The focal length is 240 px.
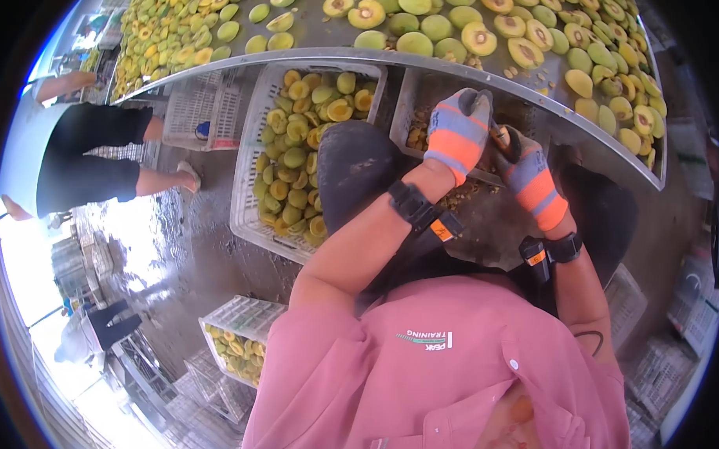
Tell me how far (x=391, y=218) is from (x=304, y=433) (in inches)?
9.17

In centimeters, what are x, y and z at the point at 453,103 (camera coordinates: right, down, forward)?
(11.0, -14.4, 24.3)

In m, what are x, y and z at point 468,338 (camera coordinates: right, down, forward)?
(0.098, 0.101, 0.182)

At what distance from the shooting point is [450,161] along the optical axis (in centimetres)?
25.0

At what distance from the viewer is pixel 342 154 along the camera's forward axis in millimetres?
298

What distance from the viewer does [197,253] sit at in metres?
1.184

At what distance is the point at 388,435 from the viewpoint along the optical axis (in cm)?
11.3

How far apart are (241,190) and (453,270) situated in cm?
61.6

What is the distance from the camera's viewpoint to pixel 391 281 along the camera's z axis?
0.341 m

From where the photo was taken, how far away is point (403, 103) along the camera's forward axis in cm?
47.1

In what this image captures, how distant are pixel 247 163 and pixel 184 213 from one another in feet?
2.778

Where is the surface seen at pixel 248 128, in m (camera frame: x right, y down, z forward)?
(-0.315, -0.276, 0.595)

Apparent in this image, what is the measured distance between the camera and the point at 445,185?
0.860ft

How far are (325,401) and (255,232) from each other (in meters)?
0.644

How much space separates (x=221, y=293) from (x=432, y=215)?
1.331m

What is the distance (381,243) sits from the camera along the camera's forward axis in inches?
11.52

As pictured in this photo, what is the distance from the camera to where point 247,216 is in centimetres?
72.7
